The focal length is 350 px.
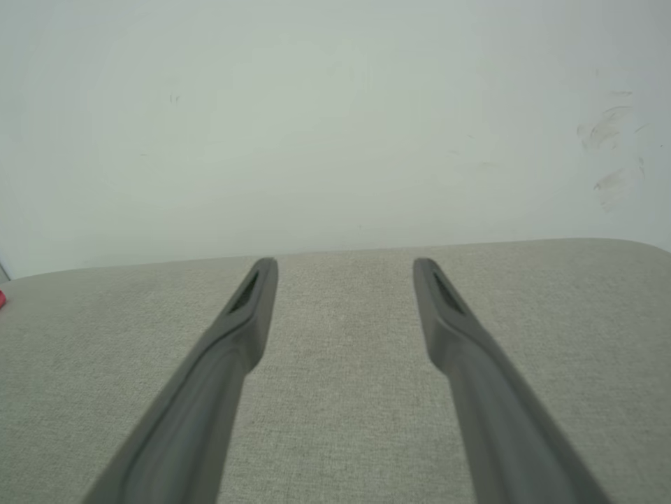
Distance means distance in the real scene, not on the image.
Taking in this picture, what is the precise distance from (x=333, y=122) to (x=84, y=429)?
1.754 ft

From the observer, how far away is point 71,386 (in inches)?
12.22

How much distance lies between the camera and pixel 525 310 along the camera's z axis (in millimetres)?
324

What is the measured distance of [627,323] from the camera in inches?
11.55

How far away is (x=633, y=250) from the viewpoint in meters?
0.416

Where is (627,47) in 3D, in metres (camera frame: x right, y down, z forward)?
(0.440, -0.309, 0.483)

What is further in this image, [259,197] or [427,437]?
[259,197]

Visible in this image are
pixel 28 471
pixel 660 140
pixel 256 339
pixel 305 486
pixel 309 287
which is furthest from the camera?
pixel 660 140

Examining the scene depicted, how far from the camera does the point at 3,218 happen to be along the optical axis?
0.819m

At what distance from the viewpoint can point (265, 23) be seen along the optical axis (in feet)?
1.799

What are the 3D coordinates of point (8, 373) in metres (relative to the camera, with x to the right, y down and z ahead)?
(-0.336, 0.125, 0.341)

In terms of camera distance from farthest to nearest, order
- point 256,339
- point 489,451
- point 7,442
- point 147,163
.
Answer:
point 147,163, point 7,442, point 256,339, point 489,451

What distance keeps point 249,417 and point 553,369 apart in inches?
9.33

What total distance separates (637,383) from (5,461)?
1.572 ft

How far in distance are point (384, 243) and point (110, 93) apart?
1.965ft

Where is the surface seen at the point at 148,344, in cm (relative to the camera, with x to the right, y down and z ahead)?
(-19.2, 9.5, 34.9)

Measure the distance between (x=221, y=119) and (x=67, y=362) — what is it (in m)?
0.460

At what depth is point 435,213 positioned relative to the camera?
64.1 cm

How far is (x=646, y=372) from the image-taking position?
0.247 metres

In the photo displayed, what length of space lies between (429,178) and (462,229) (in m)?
0.120

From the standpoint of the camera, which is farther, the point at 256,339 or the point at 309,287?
the point at 309,287

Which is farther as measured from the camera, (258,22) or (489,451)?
(258,22)

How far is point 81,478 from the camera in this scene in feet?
0.764
